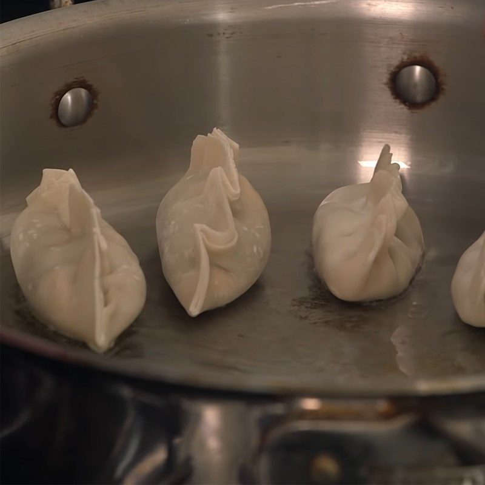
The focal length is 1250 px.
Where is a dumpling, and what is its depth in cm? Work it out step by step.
Pixel: (213, 228)
Edge pixels: (209, 308), (216, 128)
Size in pixels = sqrt((216 - 209)^2 + (308 - 128)^2) = 180 px
True size ≈ 6.4 cm
Distance = focal length * true size / size in pixels = 1250 * 6.4 / 180 = 44.4 cm
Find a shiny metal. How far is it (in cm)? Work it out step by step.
Pixel: (415, 85)
Edge pixels: (394, 79), (436, 91)
Size in pixels = sqrt((436 - 394)^2 + (91 - 79)^2) = 44 px
True size ≈ 1.8 cm
Distance = focal length * true size / size in pixels = 1250 * 1.8 / 44 = 51.1 cm
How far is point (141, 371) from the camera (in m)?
0.324
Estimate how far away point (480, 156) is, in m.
0.509
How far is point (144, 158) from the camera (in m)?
0.506
